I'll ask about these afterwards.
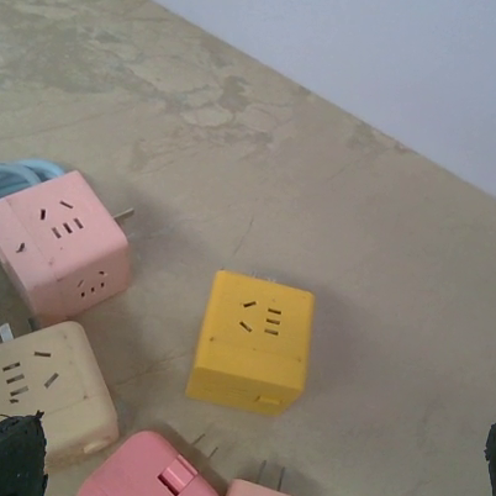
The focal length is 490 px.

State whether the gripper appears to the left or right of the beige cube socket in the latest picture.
right
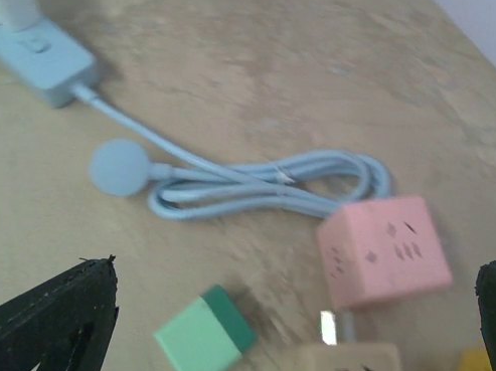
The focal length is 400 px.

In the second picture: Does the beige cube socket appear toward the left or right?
right
